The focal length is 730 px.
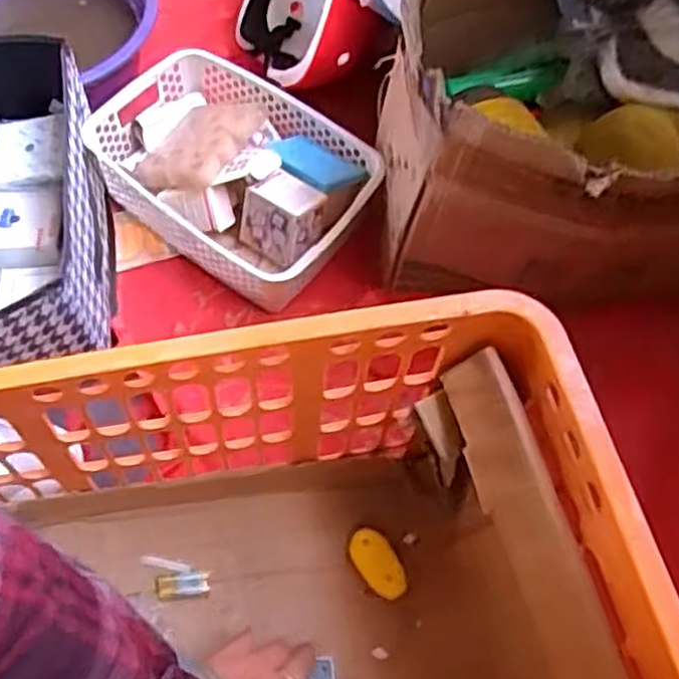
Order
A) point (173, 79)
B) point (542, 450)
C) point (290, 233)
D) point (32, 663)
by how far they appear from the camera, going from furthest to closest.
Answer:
point (173, 79) → point (290, 233) → point (542, 450) → point (32, 663)

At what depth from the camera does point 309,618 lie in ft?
2.049

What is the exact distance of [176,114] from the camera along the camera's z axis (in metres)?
0.824

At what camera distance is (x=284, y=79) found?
85.3cm

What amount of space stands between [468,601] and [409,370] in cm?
22.0

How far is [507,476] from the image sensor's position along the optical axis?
1.518 feet

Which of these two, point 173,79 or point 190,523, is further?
point 173,79

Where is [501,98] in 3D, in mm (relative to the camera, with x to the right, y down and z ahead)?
(131, -202, 640)

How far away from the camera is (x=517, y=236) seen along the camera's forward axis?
62.7 cm

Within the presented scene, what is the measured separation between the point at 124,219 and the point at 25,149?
0.138m

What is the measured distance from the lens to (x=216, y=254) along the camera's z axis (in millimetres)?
719

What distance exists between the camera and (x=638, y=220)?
57.9 centimetres

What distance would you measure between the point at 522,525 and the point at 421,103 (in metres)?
0.322

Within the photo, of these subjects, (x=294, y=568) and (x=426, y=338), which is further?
(x=294, y=568)

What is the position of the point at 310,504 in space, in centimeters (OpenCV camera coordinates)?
(-2.8, 14.4, 64.9)

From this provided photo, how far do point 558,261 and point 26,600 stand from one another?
50.9cm

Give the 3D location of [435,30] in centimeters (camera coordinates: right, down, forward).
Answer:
(8.5, -28.8, 70.2)

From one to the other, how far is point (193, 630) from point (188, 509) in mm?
99

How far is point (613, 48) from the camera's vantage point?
2.103 ft

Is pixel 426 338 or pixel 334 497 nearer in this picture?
pixel 426 338

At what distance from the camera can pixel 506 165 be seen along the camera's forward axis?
550 millimetres

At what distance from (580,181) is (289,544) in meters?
0.370

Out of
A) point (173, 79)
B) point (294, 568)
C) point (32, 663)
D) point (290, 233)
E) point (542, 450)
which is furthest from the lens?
point (173, 79)
